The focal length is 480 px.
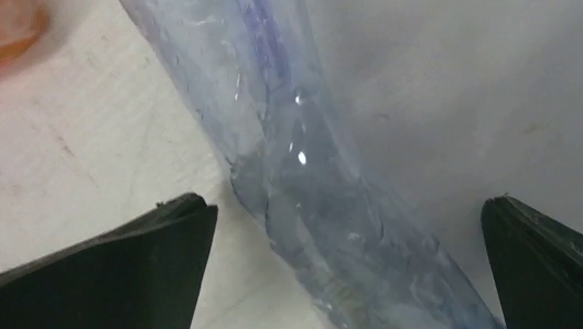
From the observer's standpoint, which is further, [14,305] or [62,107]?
[62,107]

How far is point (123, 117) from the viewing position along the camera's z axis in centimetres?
17.6

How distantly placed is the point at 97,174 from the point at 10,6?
6.4 centimetres

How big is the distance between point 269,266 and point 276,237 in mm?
12

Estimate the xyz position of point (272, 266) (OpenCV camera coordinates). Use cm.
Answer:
(-0.6, 3.6, 17.1)

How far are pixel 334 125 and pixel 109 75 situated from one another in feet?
0.265

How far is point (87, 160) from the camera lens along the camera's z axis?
182 mm

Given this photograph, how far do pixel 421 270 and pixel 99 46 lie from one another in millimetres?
134

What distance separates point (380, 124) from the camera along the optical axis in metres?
0.153

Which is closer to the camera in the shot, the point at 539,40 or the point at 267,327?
the point at 539,40

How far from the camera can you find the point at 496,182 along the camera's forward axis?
0.147 m

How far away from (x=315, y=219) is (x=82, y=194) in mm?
87

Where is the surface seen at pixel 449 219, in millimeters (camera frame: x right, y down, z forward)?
(52, 18, 153)

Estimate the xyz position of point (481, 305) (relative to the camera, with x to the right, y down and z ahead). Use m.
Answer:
(0.063, 0.047, 0.153)

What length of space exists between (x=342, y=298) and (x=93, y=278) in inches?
3.72

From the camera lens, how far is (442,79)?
0.146 m

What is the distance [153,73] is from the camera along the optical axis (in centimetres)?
17.0

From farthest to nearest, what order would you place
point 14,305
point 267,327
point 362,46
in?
point 267,327 → point 362,46 → point 14,305

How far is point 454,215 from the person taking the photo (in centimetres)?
15.2

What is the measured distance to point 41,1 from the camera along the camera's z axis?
17.6 centimetres

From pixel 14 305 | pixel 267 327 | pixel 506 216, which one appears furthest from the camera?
pixel 267 327

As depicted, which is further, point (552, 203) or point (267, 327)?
point (267, 327)

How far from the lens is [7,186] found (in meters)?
0.192
